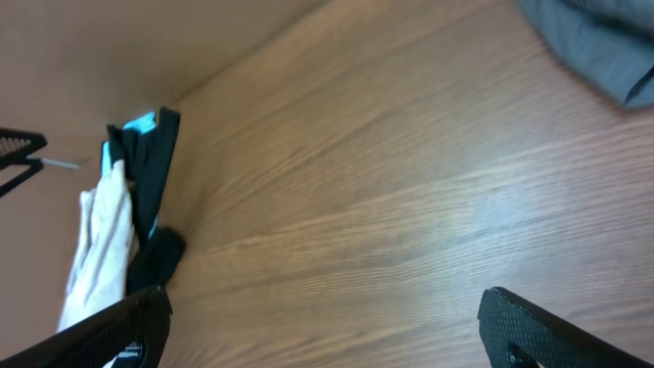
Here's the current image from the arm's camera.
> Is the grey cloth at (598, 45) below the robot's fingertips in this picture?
no
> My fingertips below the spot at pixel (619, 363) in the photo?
no
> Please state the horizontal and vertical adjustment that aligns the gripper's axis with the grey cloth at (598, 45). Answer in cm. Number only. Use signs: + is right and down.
[26.7, -6.0]
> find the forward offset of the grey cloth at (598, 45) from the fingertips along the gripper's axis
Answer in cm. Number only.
27.9
